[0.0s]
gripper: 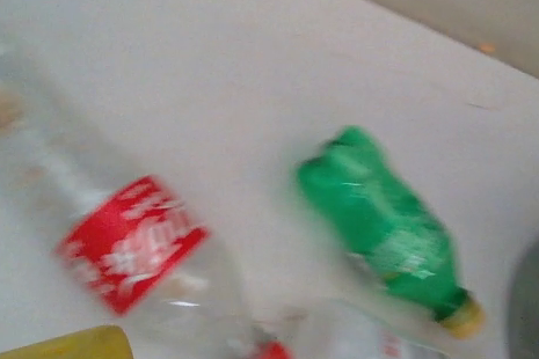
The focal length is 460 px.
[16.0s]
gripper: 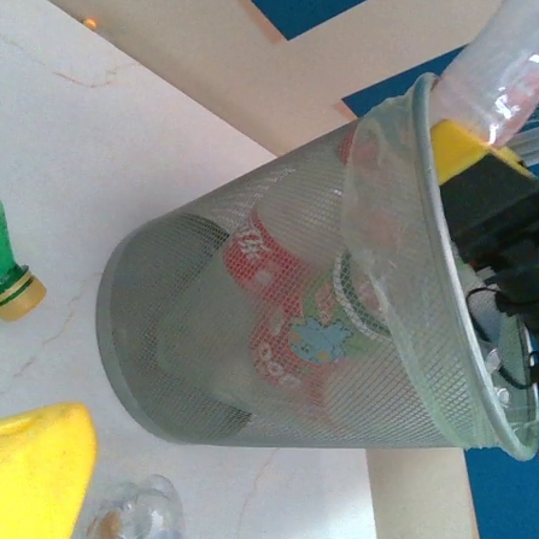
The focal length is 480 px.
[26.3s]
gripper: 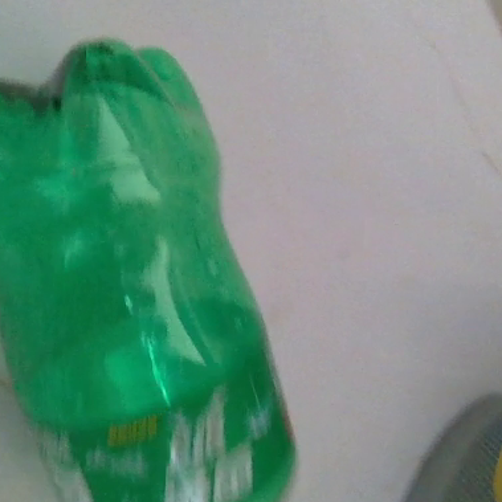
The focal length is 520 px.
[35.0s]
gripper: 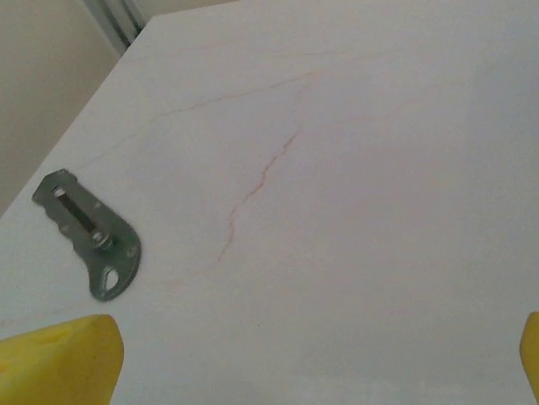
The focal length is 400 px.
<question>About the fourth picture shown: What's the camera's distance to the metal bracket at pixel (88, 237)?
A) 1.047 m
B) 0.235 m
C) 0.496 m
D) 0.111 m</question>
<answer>B</answer>
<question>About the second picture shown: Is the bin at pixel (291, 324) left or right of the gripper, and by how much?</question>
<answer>0.016 m left</answer>
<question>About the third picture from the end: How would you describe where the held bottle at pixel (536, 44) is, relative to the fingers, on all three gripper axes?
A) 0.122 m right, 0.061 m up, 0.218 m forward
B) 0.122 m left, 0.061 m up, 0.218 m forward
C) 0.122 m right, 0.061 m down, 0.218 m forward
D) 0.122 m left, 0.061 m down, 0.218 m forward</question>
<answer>A</answer>
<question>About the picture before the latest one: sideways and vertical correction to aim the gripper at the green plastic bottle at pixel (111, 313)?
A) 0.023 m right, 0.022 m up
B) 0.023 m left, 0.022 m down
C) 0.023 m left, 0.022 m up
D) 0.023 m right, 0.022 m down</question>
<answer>C</answer>
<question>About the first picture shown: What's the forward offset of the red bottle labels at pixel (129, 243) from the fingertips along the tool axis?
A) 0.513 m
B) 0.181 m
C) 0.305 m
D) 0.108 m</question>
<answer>D</answer>
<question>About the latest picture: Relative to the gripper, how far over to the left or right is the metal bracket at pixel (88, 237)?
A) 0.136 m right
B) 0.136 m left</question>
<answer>B</answer>
